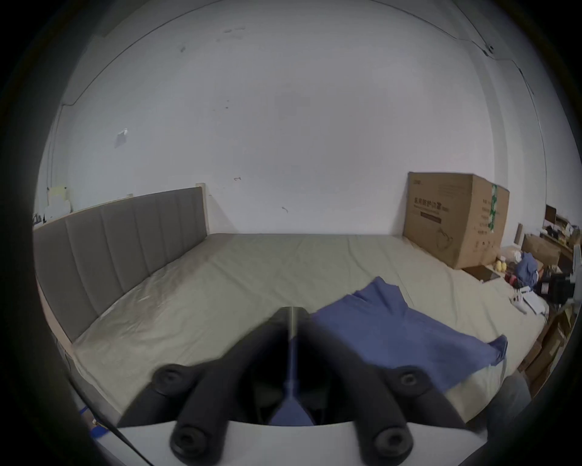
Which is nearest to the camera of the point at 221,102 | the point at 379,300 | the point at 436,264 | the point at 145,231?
the point at 379,300

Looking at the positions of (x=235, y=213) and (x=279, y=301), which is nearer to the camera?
(x=279, y=301)

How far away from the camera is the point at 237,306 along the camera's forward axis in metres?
0.477

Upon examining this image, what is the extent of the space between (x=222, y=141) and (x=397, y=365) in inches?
55.74

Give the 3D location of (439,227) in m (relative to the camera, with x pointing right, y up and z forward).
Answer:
(0.863, 0.038, 0.757)

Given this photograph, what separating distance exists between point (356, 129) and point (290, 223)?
818mm

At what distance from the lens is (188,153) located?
3.484 feet

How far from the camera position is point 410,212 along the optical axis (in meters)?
1.070

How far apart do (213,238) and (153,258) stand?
0.507 metres

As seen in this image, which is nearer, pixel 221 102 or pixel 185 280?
pixel 185 280

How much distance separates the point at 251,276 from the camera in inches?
25.35

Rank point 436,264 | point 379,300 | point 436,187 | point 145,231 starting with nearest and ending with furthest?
1. point 379,300
2. point 145,231
3. point 436,264
4. point 436,187

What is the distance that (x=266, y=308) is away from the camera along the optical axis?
0.470 m

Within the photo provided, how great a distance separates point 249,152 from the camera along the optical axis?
106.5 centimetres

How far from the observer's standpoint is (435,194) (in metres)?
0.784

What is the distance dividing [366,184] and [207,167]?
1.143m

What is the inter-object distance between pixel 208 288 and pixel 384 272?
2.291ft

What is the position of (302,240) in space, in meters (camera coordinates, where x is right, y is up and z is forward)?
(0.072, -0.042, 1.058)

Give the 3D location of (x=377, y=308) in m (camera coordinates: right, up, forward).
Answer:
(0.258, -0.226, 0.443)

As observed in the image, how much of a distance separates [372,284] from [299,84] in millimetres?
1289

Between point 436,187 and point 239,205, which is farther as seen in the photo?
point 239,205

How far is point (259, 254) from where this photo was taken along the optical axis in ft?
2.785

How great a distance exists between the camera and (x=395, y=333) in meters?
0.341
